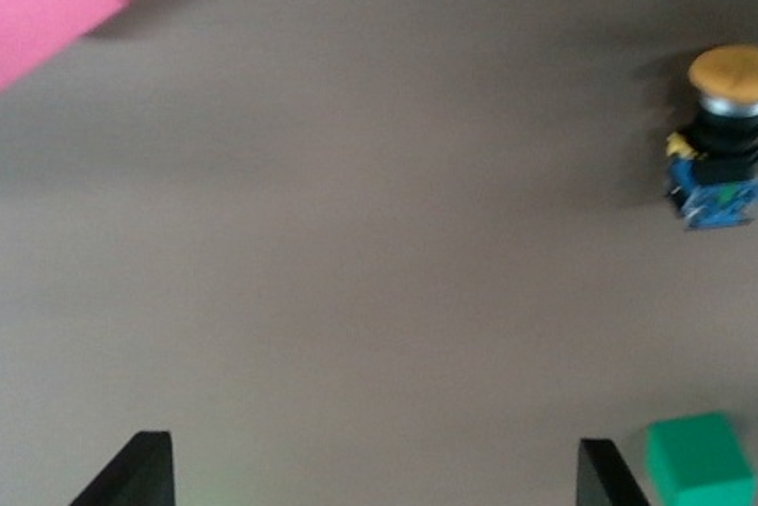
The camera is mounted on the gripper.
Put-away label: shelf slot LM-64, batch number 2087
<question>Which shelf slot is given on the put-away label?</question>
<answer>LM-64</answer>
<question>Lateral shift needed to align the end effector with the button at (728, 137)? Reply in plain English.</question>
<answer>The horizontal offset in the image from the tool tip to the button at (728, 137) is 6 inches right.</answer>
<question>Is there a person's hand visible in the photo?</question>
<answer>No, there isn't.</answer>
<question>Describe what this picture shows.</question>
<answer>A plain greyish surface with a green block at the lower right, a blue and black device with an orange-yellow round top at the upper right, a pink item in the upper left corner, and two dark gripper fingers at the bottom edge.</answer>
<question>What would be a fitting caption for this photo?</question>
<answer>Gripper above a few colourful objects</answer>
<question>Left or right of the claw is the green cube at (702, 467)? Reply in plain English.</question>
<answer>To grasp the green cube at (702, 467), the jaws have to slide right.</answer>
